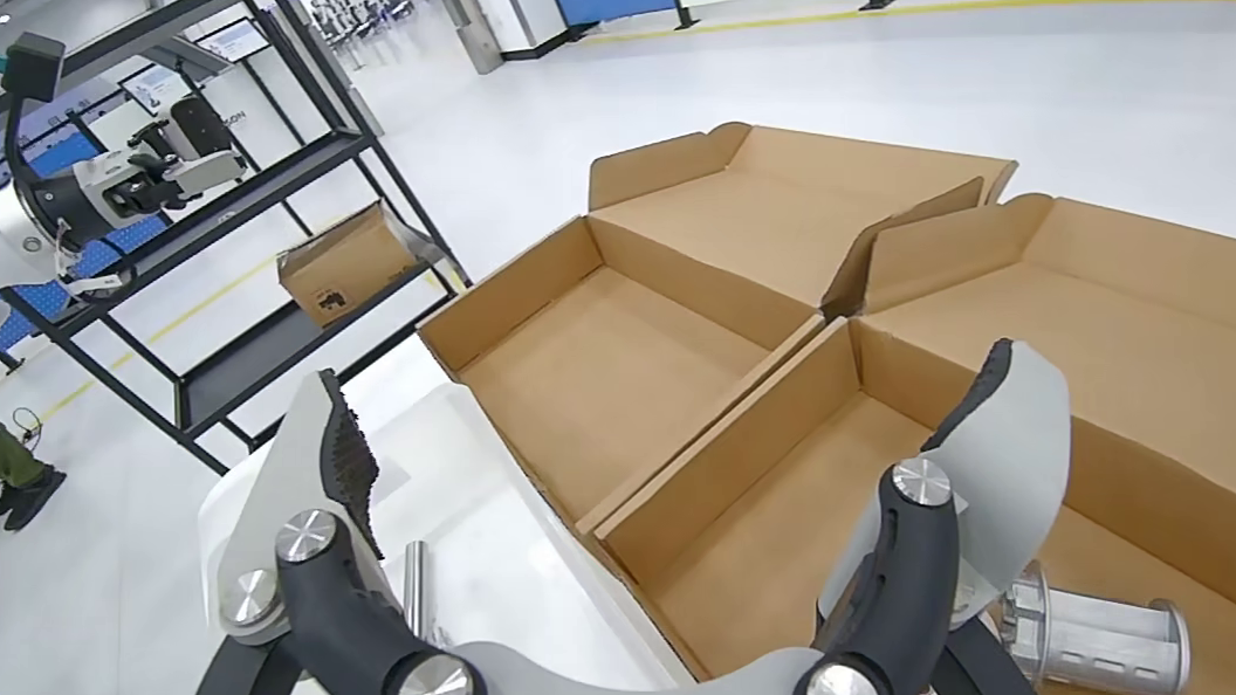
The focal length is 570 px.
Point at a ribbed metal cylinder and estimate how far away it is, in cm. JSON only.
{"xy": [1098, 641], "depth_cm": 22.6}
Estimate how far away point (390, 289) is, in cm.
146.1
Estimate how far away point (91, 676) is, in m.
1.366
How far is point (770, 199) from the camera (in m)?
0.566
